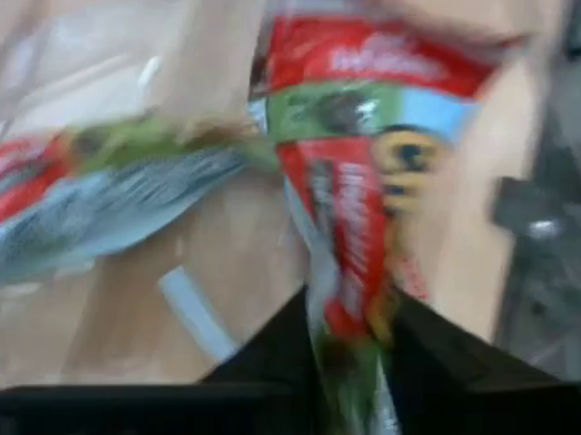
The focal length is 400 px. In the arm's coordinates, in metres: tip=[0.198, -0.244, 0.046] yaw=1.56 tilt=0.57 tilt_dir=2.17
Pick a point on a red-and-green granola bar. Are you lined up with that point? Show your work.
Red-and-green granola bar: at (355, 233)
Where the gripper would land: (270, 269)
Gap right in the image: about -0.017 m, ignoring height (the point only appears right of the landing spot because of the viewpoint)
Gap up in the image: about 0.019 m
Image right, in the arm's axes = (cos(yaw), sin(yaw)) = (cos(1.56), sin(1.56)) = (0.011, 1.000)
Image up, in the arm's axes = (-sin(yaw), cos(yaw)) = (-1.000, 0.011)
Move = gap right * image right + gap up * image up = -0.017 * (0.011, 1.000) + 0.019 * (-1.000, 0.011) = (-0.019, -0.017) m
New position = tip + move = (0.198, -0.244) + (-0.019, -0.017) = (0.179, -0.261) m
Distance to move = sqrt((-0.019)^2 + (-0.017)^2) = 0.025 m
Lined up (within 0.02 m)? 0.025 >= 0.02, so no
